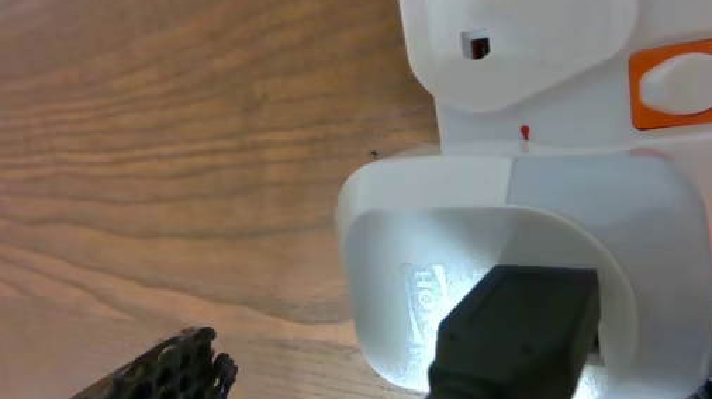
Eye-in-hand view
Input: How should the TCP move, along its own three axes, to reach the white adapter at [586, 35]?
A: right: 0.031 meters, up: 0.062 meters and forward: 0.018 meters
B: right: 0.031 meters, down: 0.062 meters and forward: 0.018 meters
C: left: 0.031 meters, down: 0.062 meters and forward: 0.018 meters
D: left: 0.031 meters, up: 0.062 meters and forward: 0.018 meters
Output: A
